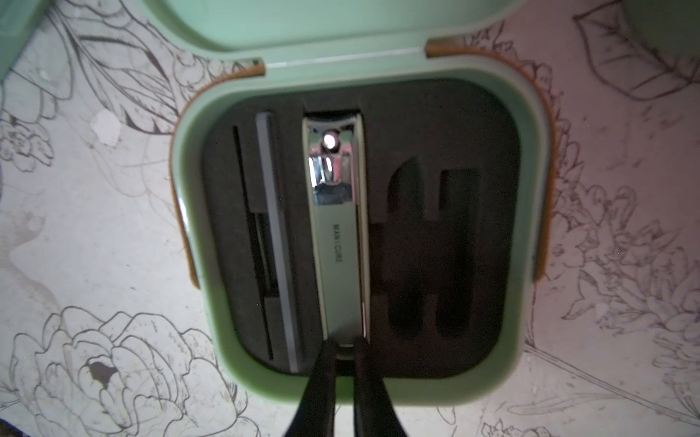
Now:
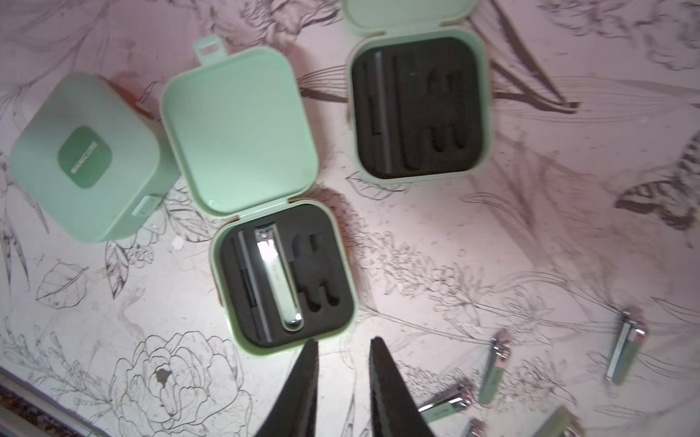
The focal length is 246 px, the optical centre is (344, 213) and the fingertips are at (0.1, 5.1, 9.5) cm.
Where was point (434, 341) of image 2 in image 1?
[624, 410]
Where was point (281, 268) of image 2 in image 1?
[353, 235]
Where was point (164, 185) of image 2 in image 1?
out of view
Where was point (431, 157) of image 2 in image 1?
out of view
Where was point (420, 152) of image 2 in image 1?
out of view
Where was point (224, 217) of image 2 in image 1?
[221, 55]
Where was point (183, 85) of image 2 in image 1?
out of view
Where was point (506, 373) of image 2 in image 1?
out of view
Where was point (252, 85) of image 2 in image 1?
out of view
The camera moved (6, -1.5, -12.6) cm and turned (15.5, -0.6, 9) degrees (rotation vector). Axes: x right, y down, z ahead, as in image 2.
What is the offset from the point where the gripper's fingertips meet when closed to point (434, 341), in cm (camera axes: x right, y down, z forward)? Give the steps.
Same point in image 1: (624, 410)
Lens distortion: small
Without the rotation = (624, 410) rotated by (-15.5, 0.6, -9) degrees = (757, 487)
Disparity in x = 757 - 434 = 323 px
Pixels from centre = 757 - 344 = 413 px
Depth = (focal length × move right - pixels from centre × move ahead) / disparity = (246 × 6 - 413 × (-12.6)) / 323 = (1476 - (-5203.8)) / 323 = 6679.8 / 323 = 20.7 cm
Right of the camera ≈ 7.6 cm
Down from the camera ≈ 10.0 cm
From the fingertips = (right, down, depth) - fingertips = (7.6, 10.0, 20.7) - (0.1, 5.1, 9.5) = (7.5, 4.9, 11.2) cm
If I closed now, would that point be between the fingertips? no
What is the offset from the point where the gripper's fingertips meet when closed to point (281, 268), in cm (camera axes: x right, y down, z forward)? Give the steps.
Same point in image 1: (353, 235)
Lens distortion: small
Without the rotation = (353, 235) rotated by (-15.5, 0.6, -9) degrees = (365, 303)
Disparity in x = 365 - 281 = 84 px
Pixels from centre = 365 - 344 = 21 px
Depth = (focal length × move right - pixels from centre × move ahead) / disparity = (246 × 6 - 21 × (-12.6)) / 84 = (1476 - (-264.6)) / 84 = 1740.6 / 84 = 20.7 cm
Right of the camera ≈ -5.3 cm
Down from the camera ≈ 4.3 cm
From the fingertips = (right, down, depth) - fingertips = (-5.3, 4.3, 20.7) - (0.1, 5.1, 9.5) = (-5.4, -0.8, 11.2) cm
If I closed now, would that point be between the fingertips? no
